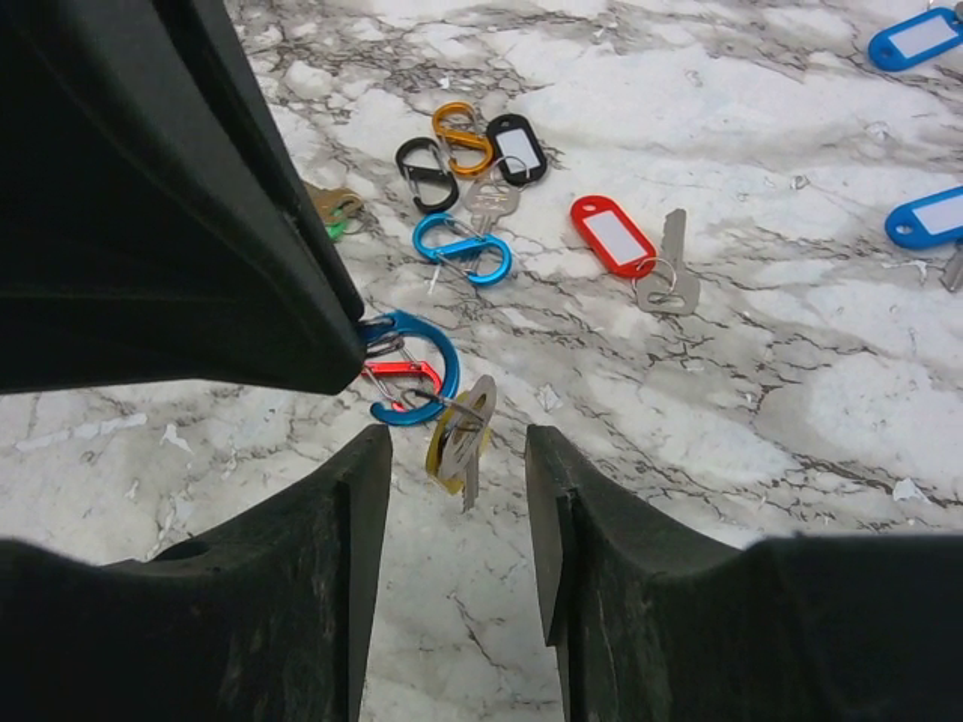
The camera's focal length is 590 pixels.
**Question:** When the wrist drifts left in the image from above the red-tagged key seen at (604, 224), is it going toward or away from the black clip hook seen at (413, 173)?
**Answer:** toward

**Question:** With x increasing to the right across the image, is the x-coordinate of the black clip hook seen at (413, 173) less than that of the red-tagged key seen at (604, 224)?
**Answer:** yes

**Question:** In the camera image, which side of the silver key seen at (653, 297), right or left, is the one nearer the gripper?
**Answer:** left

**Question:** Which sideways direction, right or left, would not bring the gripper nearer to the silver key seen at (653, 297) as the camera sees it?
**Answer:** left

